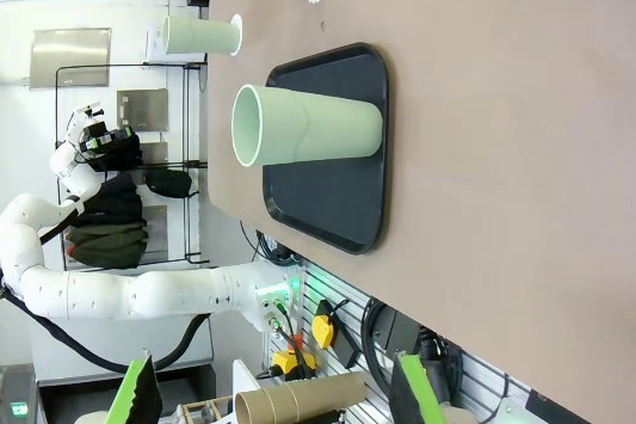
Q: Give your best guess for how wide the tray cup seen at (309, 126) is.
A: approximately 3 inches
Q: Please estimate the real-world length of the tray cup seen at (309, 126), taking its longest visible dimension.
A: approximately 7 inches
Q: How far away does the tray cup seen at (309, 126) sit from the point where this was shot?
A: approximately 17 inches
